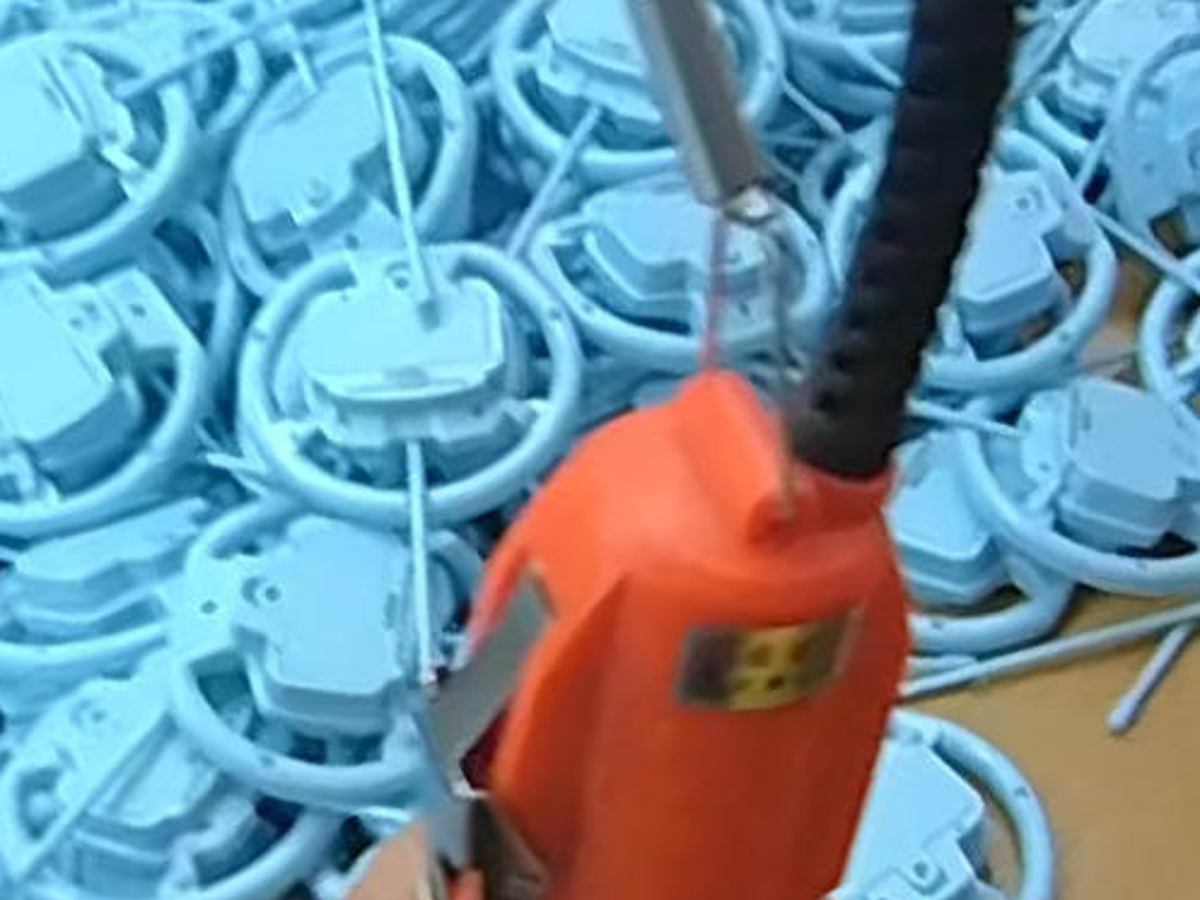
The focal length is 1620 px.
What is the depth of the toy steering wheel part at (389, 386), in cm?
51.2
